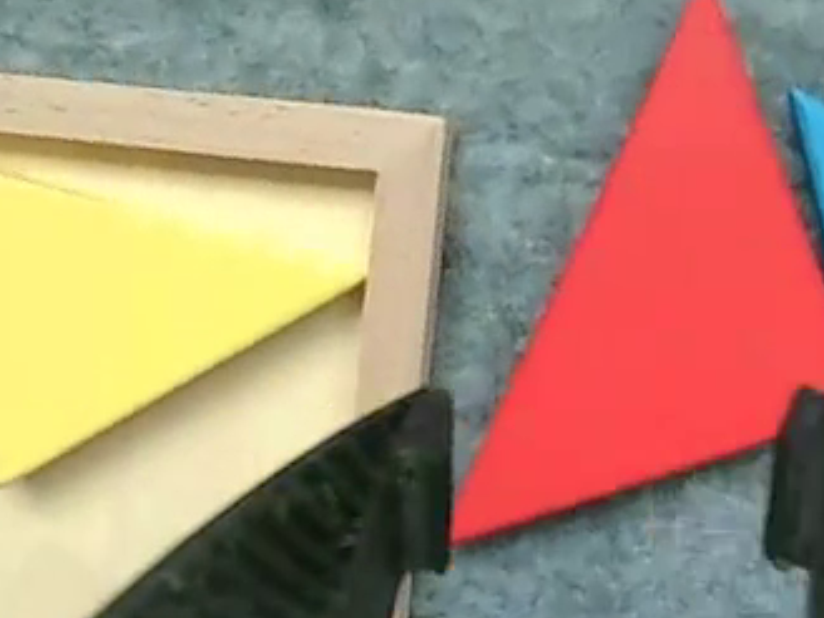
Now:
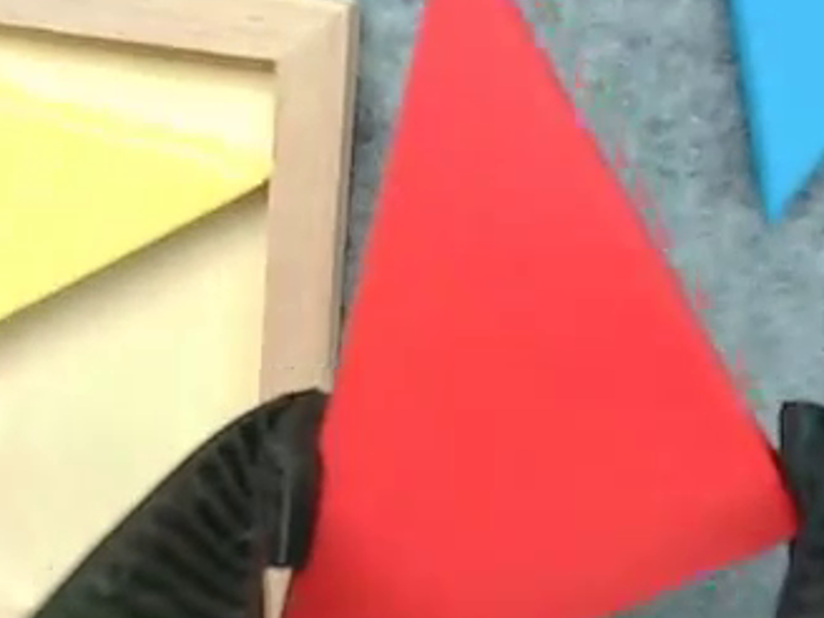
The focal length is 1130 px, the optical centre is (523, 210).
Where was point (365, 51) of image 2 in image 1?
[452, 180]
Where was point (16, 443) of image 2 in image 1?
[104, 566]
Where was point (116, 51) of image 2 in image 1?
[238, 179]
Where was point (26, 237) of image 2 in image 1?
[140, 348]
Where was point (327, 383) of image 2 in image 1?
hidden
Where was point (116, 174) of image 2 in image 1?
[228, 288]
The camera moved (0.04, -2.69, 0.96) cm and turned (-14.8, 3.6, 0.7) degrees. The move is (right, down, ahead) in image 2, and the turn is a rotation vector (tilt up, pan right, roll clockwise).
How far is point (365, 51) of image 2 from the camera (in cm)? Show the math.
Match in image 1: (452, 180)
Lens distortion: small
With the camera's turn undone = (452, 180) rotated by (14.8, -3.6, -0.7) degrees = (373, -121)
Shift in y = -121 - 51 = -172 px
Pixels from centre = -121 - 210 = -331 px
Depth = (focal length * move down - pixels from centre * move ahead) / shift = (1130 * (-2.69) - (-331) * 0.96) / (-172) = (-3039.7 - (-317.76)) / (-172) = -2721.94 / (-172) = 15.8 cm
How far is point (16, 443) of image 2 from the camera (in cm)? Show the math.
Match in image 1: (104, 566)
Lens distortion: small
With the camera's turn undone = (104, 566) rotated by (14.8, -3.6, -0.7) degrees = (45, 273)
Shift in y = 273 - 443 = -170 px
Pixels from centre = 273 - 210 = 63 px
Depth = (focal length * move down - pixels from centre * move ahead) / shift = (1130 * (-2.69) - 63 * 0.96) / (-170) = (-3039.7 - 60.48) / (-170) = -3100.18 / (-170) = 18.2 cm
